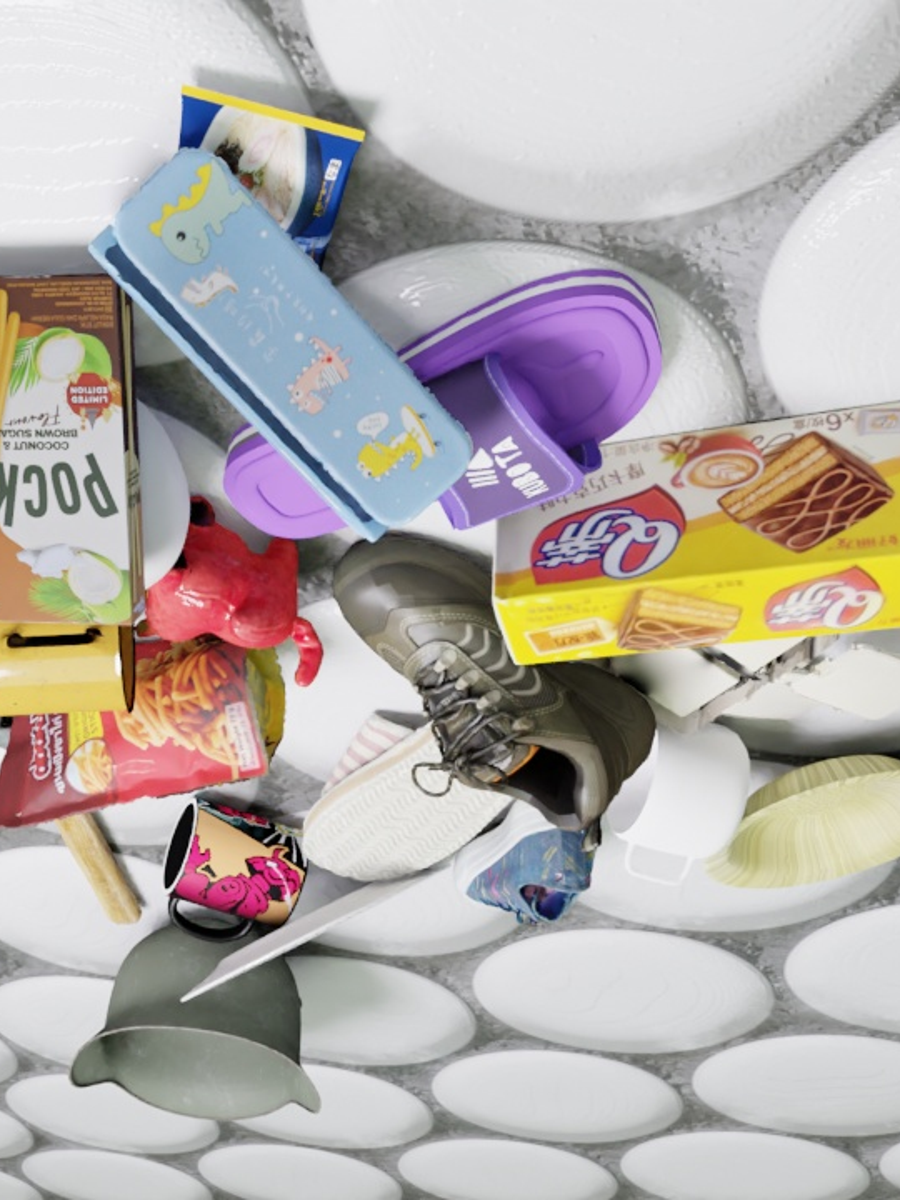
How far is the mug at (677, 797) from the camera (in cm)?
104.8
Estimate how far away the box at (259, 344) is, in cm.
76.1
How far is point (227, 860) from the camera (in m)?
1.209
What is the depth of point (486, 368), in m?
0.791
